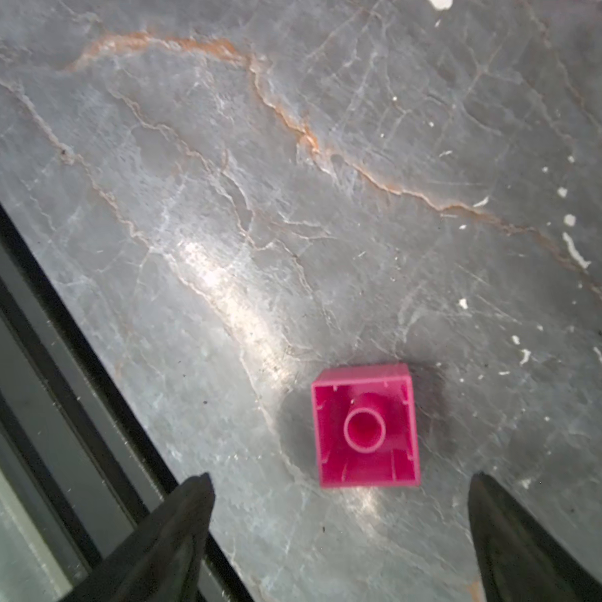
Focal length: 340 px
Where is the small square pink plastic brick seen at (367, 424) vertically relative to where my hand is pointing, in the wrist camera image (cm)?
up 0.5 cm
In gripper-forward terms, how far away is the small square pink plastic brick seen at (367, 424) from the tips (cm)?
1.9 cm
